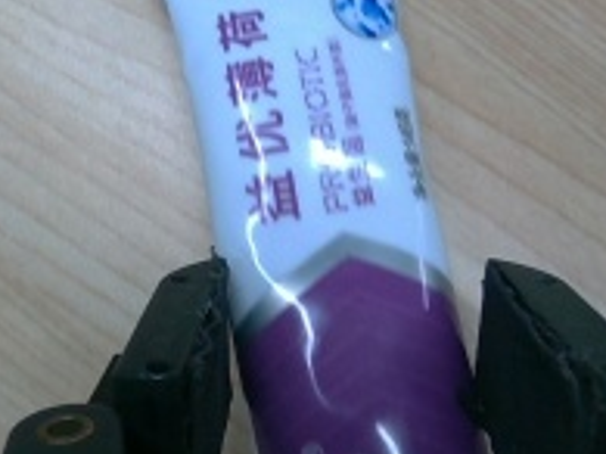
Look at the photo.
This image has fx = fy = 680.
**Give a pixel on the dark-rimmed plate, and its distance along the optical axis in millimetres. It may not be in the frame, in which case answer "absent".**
absent

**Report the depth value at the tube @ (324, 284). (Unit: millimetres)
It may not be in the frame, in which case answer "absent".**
92

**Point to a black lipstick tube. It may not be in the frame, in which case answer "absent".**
absent

